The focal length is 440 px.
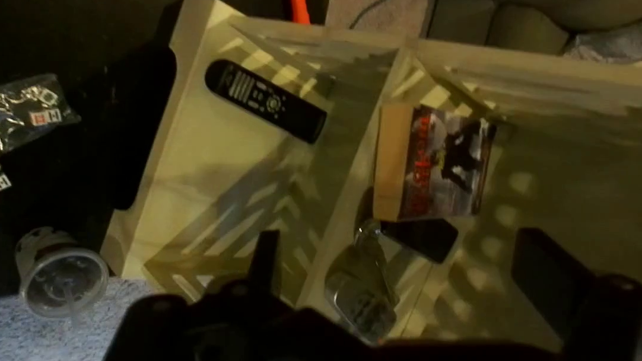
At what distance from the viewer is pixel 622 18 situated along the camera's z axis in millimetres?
1379

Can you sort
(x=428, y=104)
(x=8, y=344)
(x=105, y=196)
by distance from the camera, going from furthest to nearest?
(x=8, y=344), (x=105, y=196), (x=428, y=104)

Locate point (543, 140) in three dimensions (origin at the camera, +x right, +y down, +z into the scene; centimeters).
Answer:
(25.8, -4.7, 50.9)

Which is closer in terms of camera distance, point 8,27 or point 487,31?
point 8,27

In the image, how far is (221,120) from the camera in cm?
65.3

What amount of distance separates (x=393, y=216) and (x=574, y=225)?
0.228m

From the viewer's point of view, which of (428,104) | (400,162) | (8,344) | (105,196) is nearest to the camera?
(400,162)

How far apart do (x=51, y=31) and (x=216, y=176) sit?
0.930 feet

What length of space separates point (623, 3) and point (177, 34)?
1.327 m

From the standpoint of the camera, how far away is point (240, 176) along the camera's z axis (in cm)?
71.2

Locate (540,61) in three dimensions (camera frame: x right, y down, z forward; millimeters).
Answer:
(153, -83, 308)

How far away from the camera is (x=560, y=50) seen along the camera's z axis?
1500 mm

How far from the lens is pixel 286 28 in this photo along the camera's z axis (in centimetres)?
49.4

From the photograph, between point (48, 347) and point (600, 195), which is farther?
point (48, 347)

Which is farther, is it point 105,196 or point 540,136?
point 105,196

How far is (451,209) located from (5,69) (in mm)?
542

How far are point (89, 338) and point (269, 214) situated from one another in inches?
28.46

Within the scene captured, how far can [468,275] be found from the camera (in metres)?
0.541

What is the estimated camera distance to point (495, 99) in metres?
0.447

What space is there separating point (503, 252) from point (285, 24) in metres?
0.368

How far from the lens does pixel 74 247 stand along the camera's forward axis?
497mm

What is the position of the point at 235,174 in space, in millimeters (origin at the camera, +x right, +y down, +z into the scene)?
(-139, -9, 705)

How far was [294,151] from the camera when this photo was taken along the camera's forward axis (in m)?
0.770
